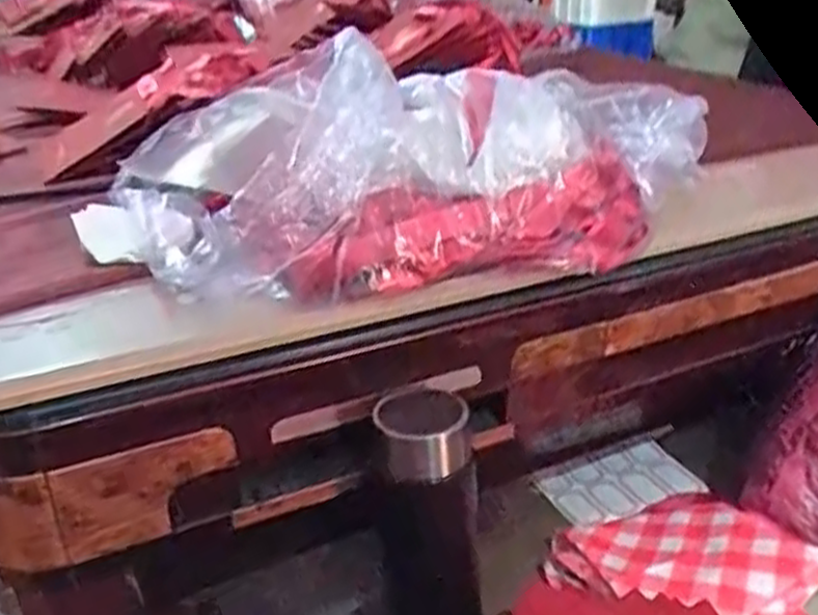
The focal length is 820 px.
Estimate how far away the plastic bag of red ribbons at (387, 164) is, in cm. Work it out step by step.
Endpoints: (121, 164), (698, 164)
Physical span ≈ 38.3 cm
Span in the image = 698 − 121 = 577 px
Depth = focal length × physical span / span in the image = 820 × 38.3 / 577 = 54.4 cm
